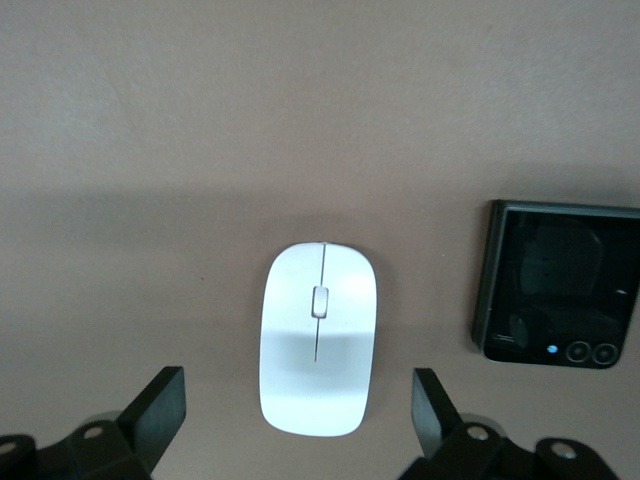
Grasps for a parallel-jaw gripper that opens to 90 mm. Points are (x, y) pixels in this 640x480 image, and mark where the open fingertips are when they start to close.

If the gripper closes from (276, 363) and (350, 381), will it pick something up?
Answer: No

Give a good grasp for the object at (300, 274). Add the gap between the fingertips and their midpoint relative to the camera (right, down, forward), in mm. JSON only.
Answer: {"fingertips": [[245, 328], [391, 344]], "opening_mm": 79, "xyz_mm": [-3, 50, 208]}

